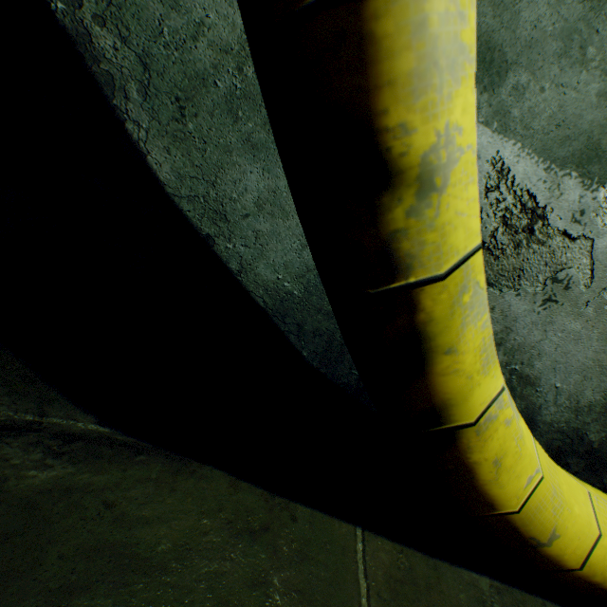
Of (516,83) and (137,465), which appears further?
(516,83)

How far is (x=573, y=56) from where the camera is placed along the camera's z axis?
1562 mm

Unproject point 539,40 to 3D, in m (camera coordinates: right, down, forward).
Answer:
(1.18, -1.32, 1.52)

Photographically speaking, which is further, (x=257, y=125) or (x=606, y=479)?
(x=606, y=479)

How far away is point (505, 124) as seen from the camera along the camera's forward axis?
1.55 meters

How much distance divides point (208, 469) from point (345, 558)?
59 centimetres

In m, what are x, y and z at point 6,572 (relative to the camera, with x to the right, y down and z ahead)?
(-0.69, 0.63, 0.71)

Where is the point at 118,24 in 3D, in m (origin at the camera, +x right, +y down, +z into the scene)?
(-0.61, -0.92, 1.00)

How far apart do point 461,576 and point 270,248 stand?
1.55m

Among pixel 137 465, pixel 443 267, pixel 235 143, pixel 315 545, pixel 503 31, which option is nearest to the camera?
pixel 443 267

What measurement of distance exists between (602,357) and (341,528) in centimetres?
166

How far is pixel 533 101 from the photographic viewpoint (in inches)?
61.5

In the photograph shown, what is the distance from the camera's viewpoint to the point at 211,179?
47.1 inches

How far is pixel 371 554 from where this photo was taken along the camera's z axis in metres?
1.14

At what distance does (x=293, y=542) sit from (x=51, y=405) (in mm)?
946

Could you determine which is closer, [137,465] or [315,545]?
[137,465]

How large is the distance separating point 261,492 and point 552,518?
1.04 metres

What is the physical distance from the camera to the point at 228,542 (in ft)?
3.18

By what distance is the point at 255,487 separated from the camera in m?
1.14

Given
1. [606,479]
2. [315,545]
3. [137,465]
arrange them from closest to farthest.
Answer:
1. [137,465]
2. [315,545]
3. [606,479]

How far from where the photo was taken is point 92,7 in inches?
38.1

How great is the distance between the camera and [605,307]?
165cm

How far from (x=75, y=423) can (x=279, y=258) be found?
96 centimetres
